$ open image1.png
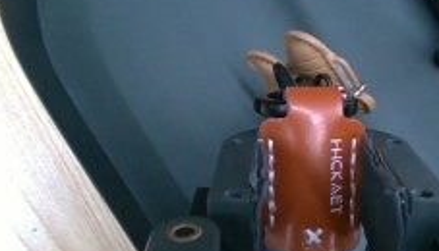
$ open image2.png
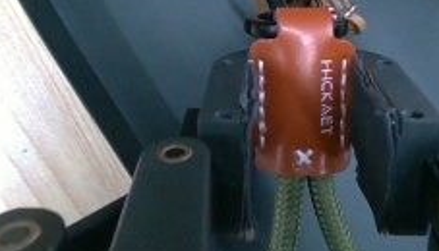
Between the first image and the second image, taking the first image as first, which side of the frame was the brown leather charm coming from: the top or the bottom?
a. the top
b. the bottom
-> b.
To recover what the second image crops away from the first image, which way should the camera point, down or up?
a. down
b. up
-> b.
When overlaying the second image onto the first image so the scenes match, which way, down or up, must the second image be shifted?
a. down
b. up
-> a.
